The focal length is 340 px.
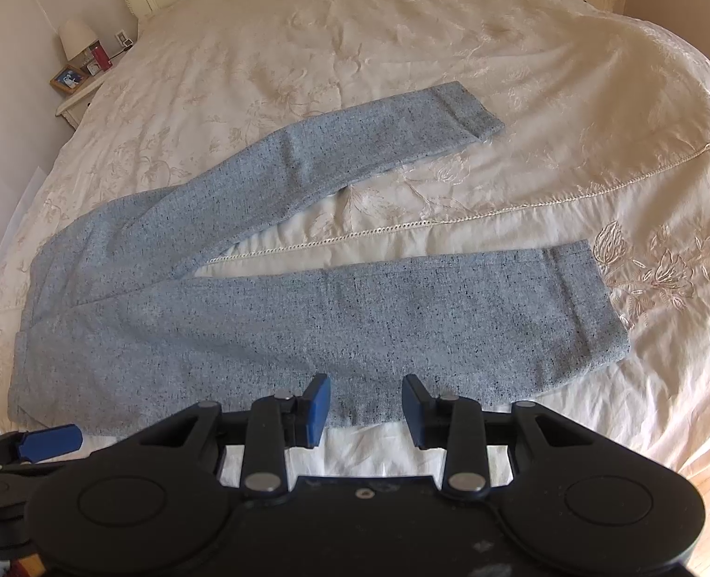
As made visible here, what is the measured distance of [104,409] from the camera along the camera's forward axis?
0.32m

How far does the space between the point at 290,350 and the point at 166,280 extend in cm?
19.0

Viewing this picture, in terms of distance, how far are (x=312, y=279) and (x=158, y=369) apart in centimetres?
20.8

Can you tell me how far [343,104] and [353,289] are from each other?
0.32 m

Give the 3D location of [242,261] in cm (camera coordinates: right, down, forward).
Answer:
(-13.1, -3.2, 39.2)

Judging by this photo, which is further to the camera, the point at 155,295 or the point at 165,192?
the point at 165,192

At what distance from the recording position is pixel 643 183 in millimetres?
295

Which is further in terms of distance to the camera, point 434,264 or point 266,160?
point 266,160

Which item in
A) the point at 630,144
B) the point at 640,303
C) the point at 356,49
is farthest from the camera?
the point at 356,49

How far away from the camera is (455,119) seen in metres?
0.44

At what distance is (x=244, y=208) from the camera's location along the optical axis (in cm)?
42.3

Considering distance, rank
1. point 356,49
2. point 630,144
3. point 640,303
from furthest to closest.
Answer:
1. point 356,49
2. point 630,144
3. point 640,303

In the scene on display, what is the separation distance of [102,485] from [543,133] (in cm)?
53.6

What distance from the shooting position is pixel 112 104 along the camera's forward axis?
0.74 metres

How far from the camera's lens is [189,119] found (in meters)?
0.56

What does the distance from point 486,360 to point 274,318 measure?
210 mm

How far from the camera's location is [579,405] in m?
0.26

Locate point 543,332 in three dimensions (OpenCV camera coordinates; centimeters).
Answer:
(17.7, 4.1, 29.1)

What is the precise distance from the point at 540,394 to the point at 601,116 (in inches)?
16.20

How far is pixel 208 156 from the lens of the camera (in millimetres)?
485

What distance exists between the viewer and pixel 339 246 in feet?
1.23

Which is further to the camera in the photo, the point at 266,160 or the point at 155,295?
the point at 266,160

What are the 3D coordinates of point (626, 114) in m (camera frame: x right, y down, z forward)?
(0.390, -0.257, 0.339)
